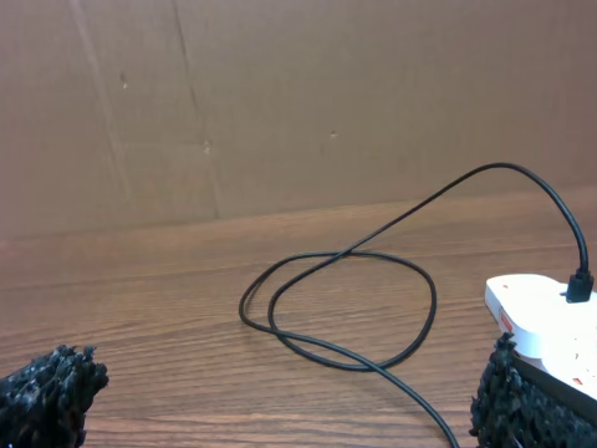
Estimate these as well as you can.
- Do you think point (489,184) or point (208,403) is closer to the camera?
- Point (208,403)
- For this image, determine the depth of point (521,332). I need it in m.
- 0.289 metres
- does the camera sit more than 0.3 metres from point (430,49)
Return a boolean.
- True
